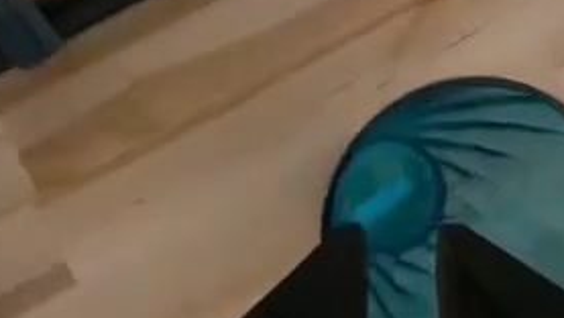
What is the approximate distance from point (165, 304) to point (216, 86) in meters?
0.11

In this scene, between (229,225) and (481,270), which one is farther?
(229,225)

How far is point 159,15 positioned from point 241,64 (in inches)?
1.78

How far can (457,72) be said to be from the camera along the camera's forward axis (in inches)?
13.00

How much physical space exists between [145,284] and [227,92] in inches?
4.03

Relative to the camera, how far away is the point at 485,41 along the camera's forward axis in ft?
1.08

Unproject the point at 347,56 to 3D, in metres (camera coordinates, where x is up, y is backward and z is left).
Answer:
(0.052, -0.329, -0.033)

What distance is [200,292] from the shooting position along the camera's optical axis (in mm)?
334

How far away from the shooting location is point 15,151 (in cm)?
32.8

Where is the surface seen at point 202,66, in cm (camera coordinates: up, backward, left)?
(4.5, -32.8, 3.8)

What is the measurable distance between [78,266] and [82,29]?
0.374 feet

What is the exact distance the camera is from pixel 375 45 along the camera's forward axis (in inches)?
12.95

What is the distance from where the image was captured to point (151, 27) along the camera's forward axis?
1.068 ft

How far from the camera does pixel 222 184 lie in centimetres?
33.2

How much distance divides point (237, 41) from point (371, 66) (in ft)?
0.22

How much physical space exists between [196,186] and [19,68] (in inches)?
3.95

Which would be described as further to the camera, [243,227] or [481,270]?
[243,227]

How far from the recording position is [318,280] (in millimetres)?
83

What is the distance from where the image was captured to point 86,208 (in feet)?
1.09

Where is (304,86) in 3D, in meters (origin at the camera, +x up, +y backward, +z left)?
(0.036, -0.329, -0.012)
